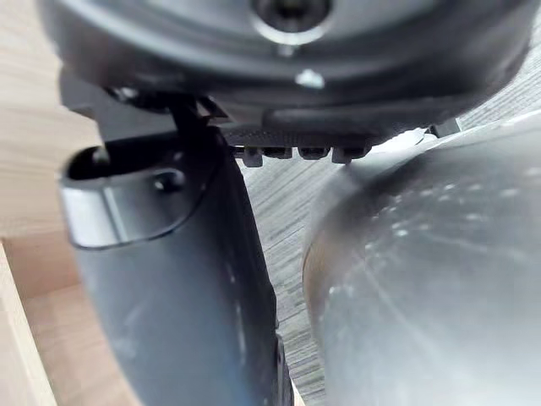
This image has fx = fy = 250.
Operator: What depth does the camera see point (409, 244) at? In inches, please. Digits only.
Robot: 2.7
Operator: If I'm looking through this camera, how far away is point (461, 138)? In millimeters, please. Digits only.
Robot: 101
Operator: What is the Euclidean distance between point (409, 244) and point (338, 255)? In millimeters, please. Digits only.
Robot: 29
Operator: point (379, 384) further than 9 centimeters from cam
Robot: no
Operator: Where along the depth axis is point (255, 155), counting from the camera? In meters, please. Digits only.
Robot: 0.107
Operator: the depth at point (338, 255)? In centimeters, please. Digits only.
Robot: 9.3
